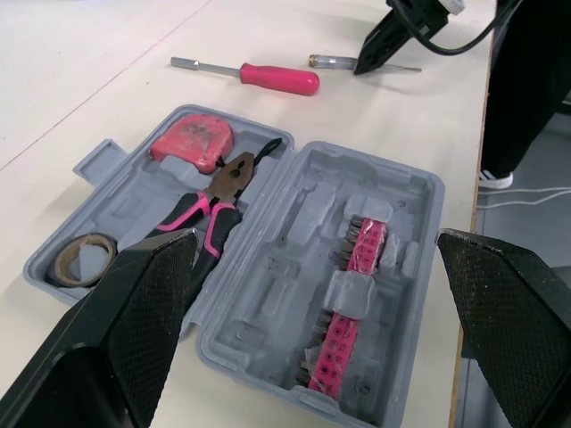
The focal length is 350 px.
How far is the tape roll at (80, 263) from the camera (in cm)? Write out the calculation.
Actual size: about 4.2 cm
Endpoints: (64, 286), (102, 235)
Size in pixels = sqrt((102 - 64)^2 + (286 - 235)^2) = 64 px
Depth = focal length * actual size / size in pixels = 350 * 4.2 / 64 = 23.0 cm
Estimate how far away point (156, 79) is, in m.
0.393
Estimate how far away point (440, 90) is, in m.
0.396
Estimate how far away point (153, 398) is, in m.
0.072
